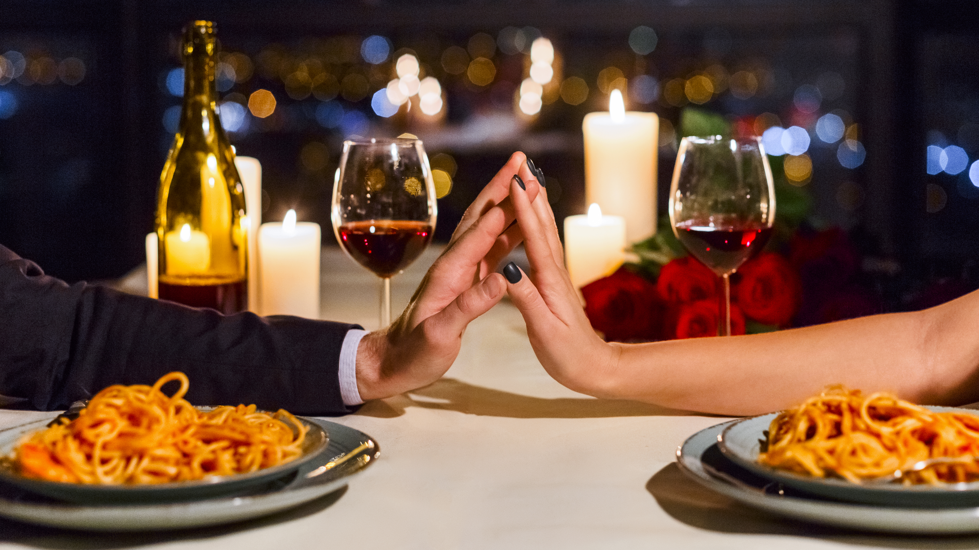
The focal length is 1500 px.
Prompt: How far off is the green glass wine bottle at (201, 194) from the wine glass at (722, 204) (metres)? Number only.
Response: 0.54

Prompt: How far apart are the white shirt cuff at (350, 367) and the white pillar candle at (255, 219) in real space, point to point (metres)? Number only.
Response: 0.61

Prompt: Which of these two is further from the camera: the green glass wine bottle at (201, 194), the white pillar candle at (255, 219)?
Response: white pillar candle

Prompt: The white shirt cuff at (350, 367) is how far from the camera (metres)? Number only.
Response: 1.15

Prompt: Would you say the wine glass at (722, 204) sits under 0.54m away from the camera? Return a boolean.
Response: False

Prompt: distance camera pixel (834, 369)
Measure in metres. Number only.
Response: 1.11

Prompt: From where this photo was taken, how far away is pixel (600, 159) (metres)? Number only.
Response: 1.71

